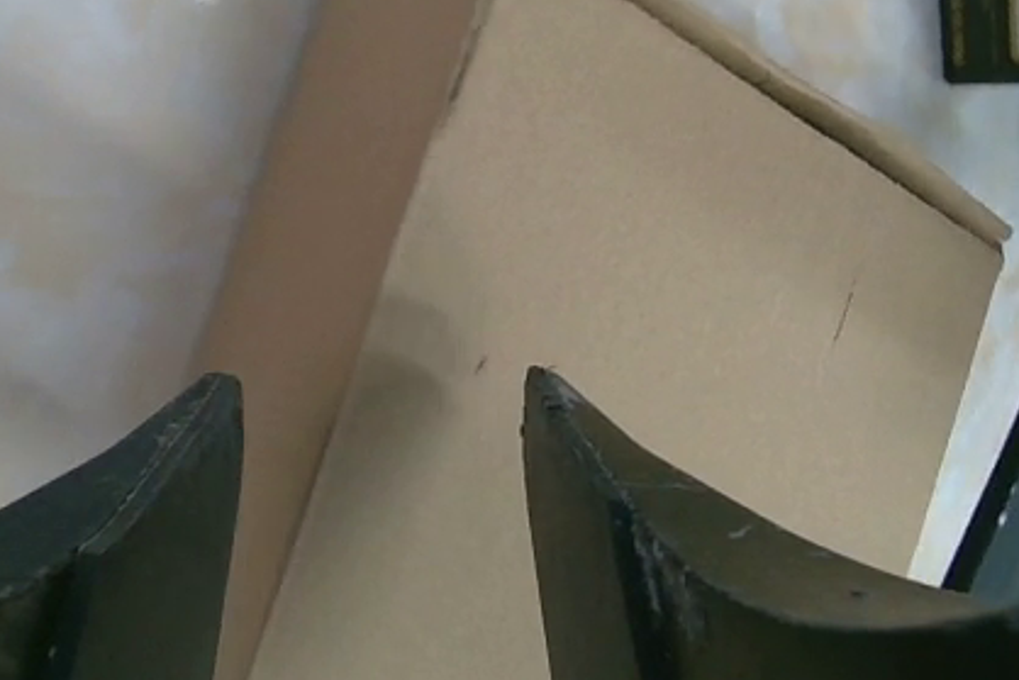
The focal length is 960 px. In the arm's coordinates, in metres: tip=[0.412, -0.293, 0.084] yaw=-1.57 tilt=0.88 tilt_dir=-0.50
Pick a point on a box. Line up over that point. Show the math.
Box: at (532, 164)
Where the gripper would land: (366, 391)
Error right in the picture ~ 0.031 m
Error up in the picture ~ 0.036 m
Picture right, in the arm's axes = (cos(yaw), sin(yaw)) = (cos(-1.57), sin(-1.57)) = (0.001, -1.000)
Picture up, in the arm's axes = (-sin(yaw), cos(yaw)) = (1.000, 0.001)
Move = error right * picture right + error up * picture up = 0.031 * (0.001, -1.000) + 0.036 * (1.000, 0.001) = (0.036, -0.031) m
New position = tip + move = (0.412, -0.293) + (0.036, -0.031) = (0.448, -0.324) m
Distance to move = sqrt(0.036**2 + (-0.031)**2) = 0.048 m
Lined up to begin with (within 0.02 m)? 0.048 >= 0.02, so no
